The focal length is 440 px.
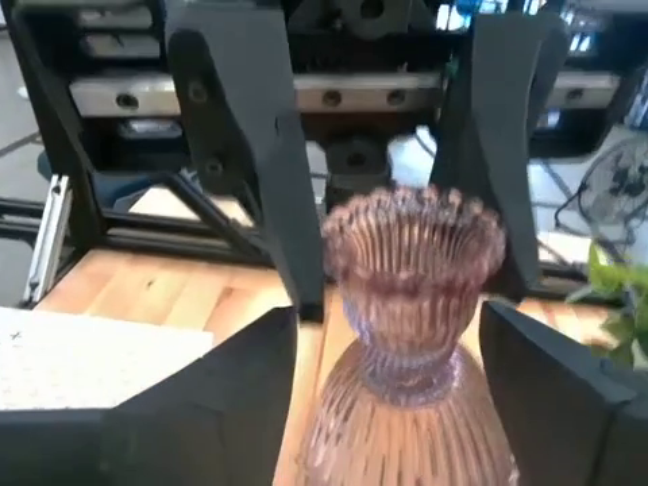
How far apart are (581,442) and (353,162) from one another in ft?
0.365

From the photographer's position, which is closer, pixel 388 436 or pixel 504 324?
pixel 504 324

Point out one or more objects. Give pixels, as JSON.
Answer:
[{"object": "pink ribbed glass holder", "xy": [415, 285]}]

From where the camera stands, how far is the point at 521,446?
0.269ft

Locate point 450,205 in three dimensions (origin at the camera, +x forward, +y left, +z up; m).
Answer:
(0.093, -0.028, 0.008)

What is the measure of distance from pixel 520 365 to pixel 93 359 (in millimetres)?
280

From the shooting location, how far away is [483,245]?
0.284 feet

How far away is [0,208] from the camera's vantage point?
65.1 centimetres

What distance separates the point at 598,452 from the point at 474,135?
0.230 feet

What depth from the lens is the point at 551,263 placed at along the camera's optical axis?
623 mm

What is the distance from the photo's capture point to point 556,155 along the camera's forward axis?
0.157 m

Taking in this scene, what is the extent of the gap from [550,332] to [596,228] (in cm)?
270.2

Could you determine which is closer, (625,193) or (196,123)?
(196,123)

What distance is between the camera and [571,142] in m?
0.157

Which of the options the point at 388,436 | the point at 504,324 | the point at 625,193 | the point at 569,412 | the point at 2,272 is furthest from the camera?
the point at 625,193

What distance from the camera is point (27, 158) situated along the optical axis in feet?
8.937

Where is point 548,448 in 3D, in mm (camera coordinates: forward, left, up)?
(73, -39, -36)

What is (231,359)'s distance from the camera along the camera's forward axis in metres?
0.072
